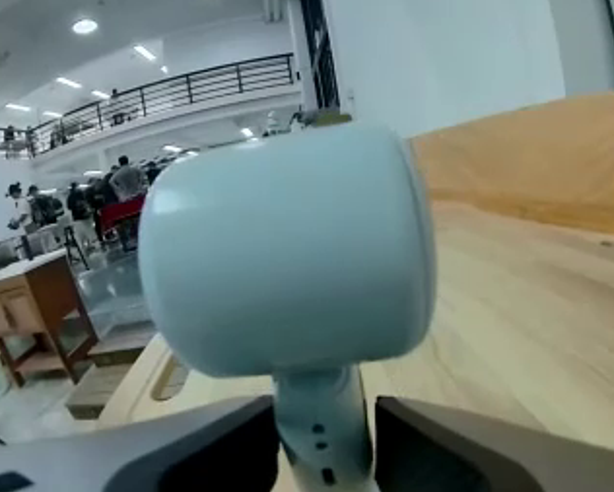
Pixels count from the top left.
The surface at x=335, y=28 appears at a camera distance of 2.300 metres.
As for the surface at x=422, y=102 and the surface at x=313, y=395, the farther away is the surface at x=422, y=102.
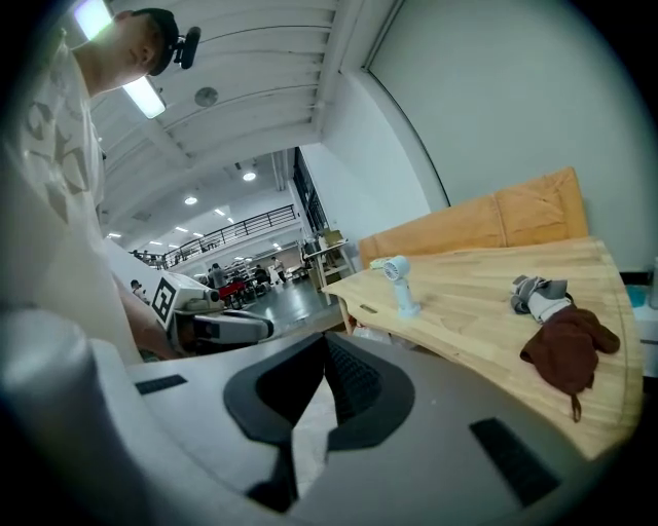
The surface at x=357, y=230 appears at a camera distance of 2.156 metres.
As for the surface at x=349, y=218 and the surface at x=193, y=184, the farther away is the surface at x=193, y=184.
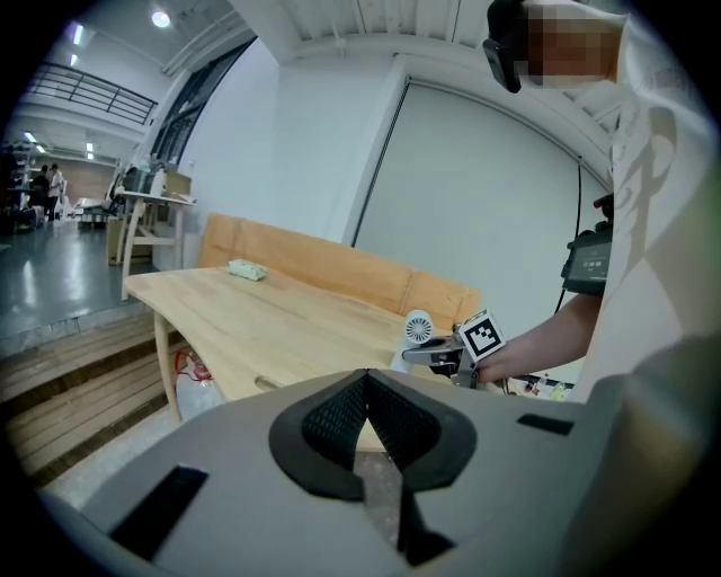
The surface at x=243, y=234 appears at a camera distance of 1.022 metres.
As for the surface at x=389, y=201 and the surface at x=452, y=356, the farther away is the surface at x=389, y=201.
